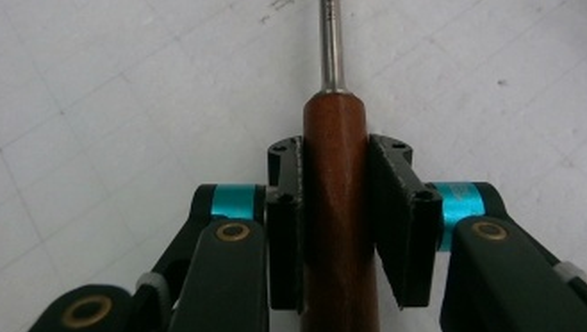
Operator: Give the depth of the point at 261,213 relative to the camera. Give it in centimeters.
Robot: Roughly 8 cm from the viewpoint.
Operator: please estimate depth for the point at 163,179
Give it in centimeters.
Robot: It's roughly 12 cm from the lens.
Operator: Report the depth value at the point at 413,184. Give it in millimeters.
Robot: I'd estimate 74 mm.
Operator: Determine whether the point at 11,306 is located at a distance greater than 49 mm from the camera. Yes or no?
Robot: Yes
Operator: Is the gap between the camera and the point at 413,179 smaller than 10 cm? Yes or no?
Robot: Yes
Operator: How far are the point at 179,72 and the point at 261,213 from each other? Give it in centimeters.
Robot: Close to 8 cm.
